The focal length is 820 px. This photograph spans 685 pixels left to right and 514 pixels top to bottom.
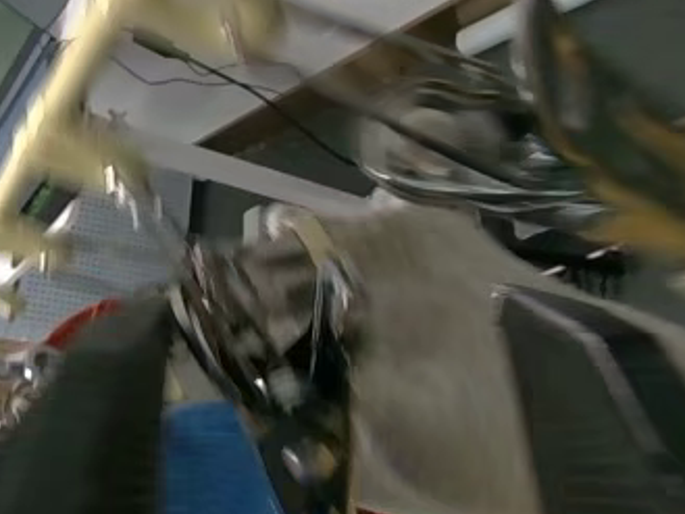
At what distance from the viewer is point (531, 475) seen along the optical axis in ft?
0.316

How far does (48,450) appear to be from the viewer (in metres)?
0.069

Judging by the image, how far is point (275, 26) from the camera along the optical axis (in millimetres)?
133

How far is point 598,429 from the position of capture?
0.081 meters

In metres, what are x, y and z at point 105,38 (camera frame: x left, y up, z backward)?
(0.037, 0.034, -0.124)

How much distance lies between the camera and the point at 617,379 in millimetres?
81

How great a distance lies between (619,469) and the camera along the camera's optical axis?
0.076 meters

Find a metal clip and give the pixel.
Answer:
[280, 338]

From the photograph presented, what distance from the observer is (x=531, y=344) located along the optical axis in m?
0.100

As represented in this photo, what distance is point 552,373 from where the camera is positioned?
3.67 inches

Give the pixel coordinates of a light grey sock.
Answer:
[477, 338]
